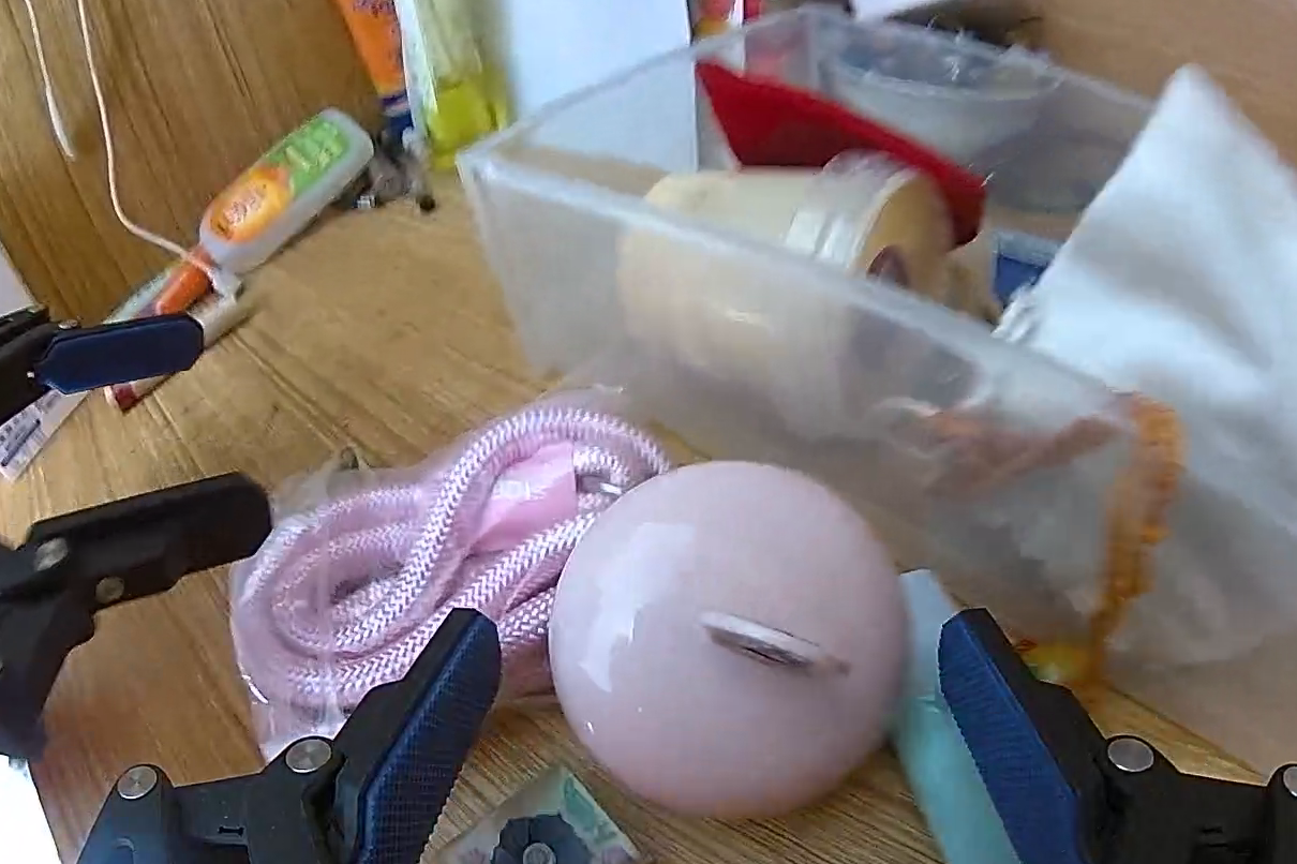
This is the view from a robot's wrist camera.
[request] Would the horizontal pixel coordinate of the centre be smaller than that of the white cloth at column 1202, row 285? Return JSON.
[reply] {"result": "yes"}
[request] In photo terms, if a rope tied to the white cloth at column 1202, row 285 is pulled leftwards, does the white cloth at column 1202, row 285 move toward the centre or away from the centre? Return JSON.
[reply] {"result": "toward the centre"}
